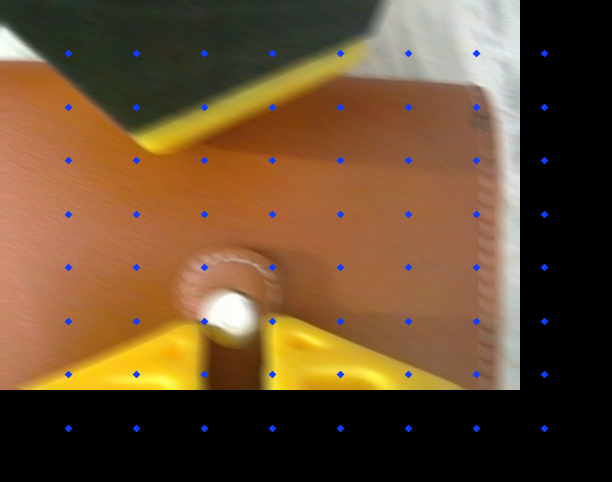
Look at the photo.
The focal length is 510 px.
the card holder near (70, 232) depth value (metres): 0.093
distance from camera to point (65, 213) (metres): 0.093
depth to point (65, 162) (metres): 0.093
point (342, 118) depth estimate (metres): 0.101
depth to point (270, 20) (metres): 0.059
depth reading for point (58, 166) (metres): 0.093
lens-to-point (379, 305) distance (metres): 0.098
